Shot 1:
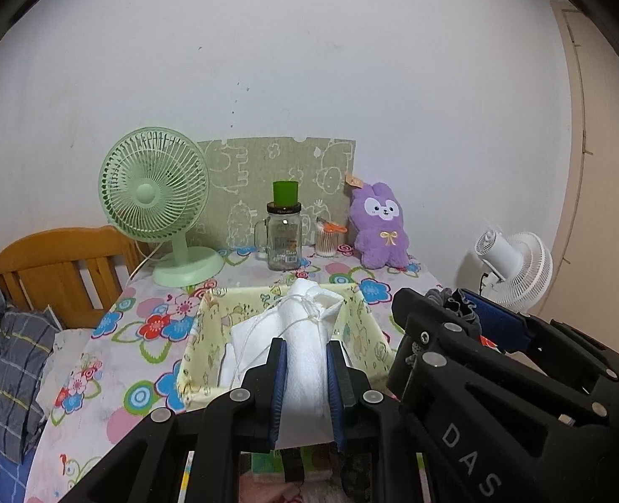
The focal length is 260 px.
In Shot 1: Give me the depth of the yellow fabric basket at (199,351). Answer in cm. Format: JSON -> {"estimate_cm": 23}
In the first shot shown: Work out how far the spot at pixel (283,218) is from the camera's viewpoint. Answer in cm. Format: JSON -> {"estimate_cm": 52}
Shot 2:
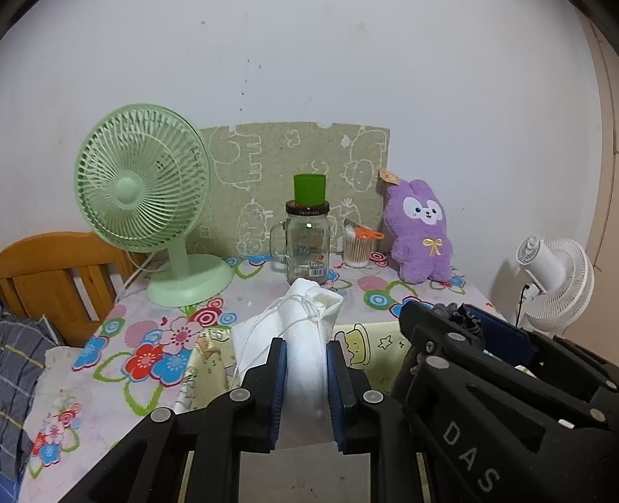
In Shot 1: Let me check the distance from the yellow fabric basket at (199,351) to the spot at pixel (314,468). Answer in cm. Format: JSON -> {"estimate_cm": 16}
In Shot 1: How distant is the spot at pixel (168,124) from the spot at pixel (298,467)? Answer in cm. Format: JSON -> {"estimate_cm": 69}
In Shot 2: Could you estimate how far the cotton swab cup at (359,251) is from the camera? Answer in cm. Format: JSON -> {"estimate_cm": 50}
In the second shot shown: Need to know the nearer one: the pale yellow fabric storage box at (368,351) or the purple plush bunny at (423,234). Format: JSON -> {"estimate": "pale yellow fabric storage box"}
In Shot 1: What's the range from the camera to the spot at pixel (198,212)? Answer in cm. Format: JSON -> {"estimate_cm": 44}
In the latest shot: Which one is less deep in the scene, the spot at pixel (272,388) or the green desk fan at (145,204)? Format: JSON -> {"estimate": "spot at pixel (272,388)"}
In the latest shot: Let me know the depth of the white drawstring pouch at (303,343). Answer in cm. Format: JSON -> {"estimate_cm": 11}
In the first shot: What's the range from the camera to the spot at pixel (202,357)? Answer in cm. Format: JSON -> {"estimate_cm": 23}
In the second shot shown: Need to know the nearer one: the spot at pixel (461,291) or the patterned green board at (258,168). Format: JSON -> {"estimate": "spot at pixel (461,291)"}
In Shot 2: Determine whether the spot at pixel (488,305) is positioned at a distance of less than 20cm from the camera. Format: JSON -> {"estimate": false}
